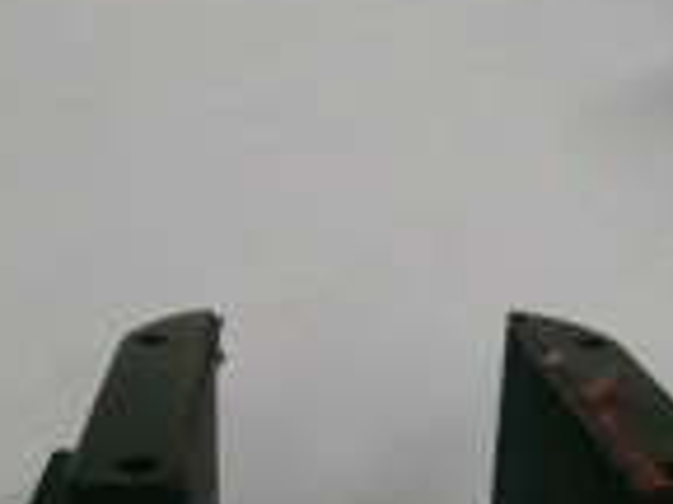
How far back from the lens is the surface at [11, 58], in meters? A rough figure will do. About 0.19 m.
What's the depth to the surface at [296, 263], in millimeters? About 162 mm.
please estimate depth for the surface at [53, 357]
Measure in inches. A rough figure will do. About 6 in.
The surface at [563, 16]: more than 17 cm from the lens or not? Yes.
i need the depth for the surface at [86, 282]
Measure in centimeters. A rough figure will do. About 16 cm.
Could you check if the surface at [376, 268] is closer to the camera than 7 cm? No.
